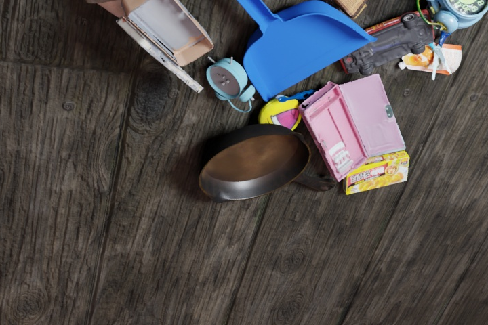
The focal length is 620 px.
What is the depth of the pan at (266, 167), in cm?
128.0
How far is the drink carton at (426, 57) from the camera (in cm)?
127.5
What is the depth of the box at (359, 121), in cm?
128.1
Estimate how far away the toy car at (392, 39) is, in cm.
119.5
